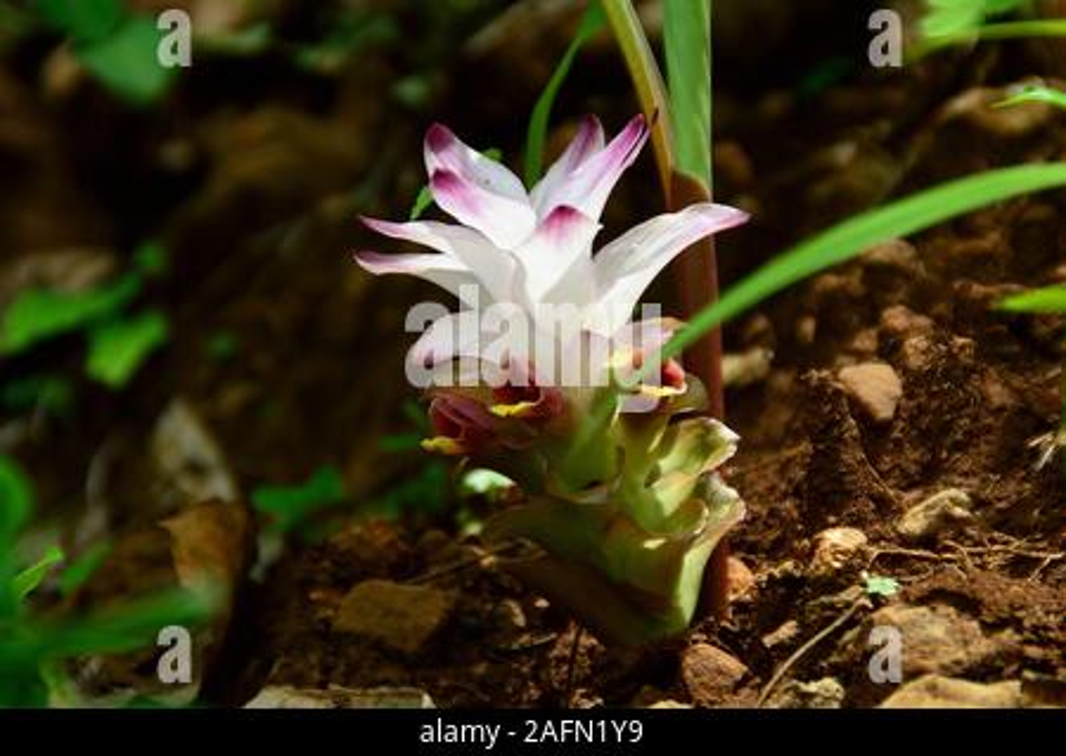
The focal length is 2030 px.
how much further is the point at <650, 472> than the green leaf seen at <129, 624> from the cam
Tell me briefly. 10.8 centimetres more distance.
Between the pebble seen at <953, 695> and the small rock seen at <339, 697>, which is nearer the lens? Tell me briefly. The pebble, it seems.
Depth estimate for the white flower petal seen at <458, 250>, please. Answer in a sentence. It's 58.1 centimetres away.
